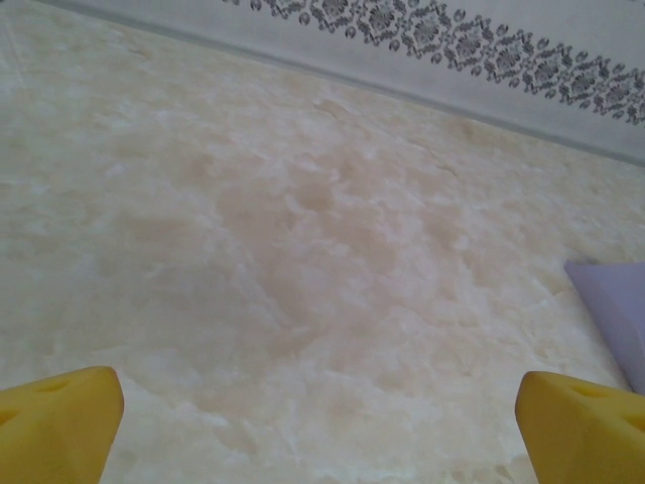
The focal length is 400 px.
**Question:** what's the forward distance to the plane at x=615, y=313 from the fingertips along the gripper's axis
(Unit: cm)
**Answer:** Something like 24.1 centimetres.

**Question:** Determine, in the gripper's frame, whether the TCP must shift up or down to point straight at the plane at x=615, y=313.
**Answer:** It's down in the gripper's frame.

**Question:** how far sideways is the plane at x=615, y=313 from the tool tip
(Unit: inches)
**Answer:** Maybe 11.1 inches right.

